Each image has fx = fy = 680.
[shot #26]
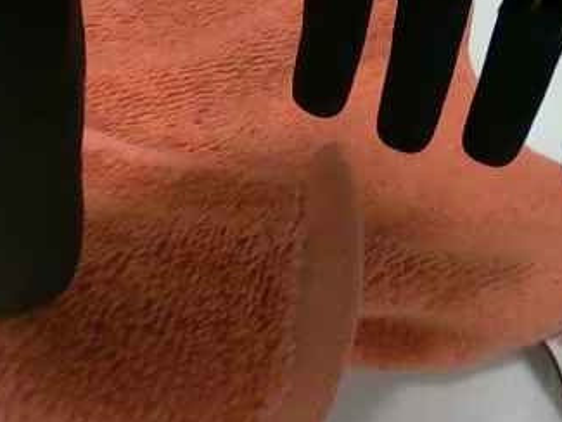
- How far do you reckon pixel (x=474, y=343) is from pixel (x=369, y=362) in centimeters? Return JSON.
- {"result_cm": 3.6}
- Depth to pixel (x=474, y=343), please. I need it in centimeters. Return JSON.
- {"result_cm": 21.1}
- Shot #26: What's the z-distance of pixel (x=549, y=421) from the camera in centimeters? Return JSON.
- {"result_cm": 22.3}
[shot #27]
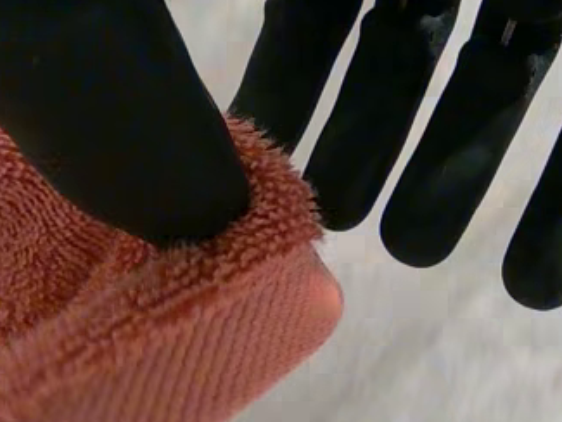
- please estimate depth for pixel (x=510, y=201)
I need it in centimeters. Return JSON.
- {"result_cm": 66.5}
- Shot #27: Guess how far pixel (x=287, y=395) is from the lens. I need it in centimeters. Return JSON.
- {"result_cm": 62.2}
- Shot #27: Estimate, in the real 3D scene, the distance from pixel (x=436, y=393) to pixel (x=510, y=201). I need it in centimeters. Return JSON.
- {"result_cm": 20.8}
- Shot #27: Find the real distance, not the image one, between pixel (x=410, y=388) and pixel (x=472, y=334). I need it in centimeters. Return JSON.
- {"result_cm": 7.6}
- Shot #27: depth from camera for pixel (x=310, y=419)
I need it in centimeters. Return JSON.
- {"result_cm": 60.5}
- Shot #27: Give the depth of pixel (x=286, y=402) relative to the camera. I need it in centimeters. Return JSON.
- {"result_cm": 61.8}
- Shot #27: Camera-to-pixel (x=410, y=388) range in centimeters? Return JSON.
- {"result_cm": 59.7}
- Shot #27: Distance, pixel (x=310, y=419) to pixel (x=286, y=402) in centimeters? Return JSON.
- {"result_cm": 2.8}
